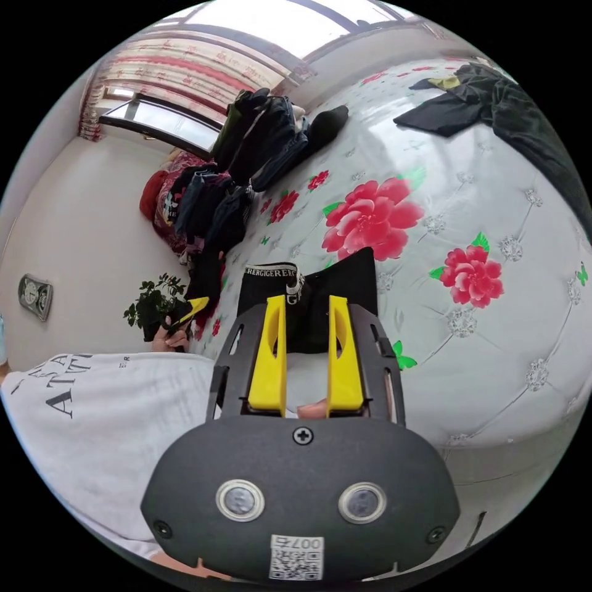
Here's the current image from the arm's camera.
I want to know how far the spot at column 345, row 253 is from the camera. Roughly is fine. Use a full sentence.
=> The distance between the lens and the spot at column 345, row 253 is 33 cm.
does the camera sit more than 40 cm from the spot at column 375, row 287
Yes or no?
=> no
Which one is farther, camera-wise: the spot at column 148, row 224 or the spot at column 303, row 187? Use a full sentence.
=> Comparing the spot at column 303, row 187 and the spot at column 148, row 224, the more distant object is the spot at column 148, row 224.
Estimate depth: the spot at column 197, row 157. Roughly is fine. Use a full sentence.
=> The camera sees the spot at column 197, row 157 at a depth of 118 cm.
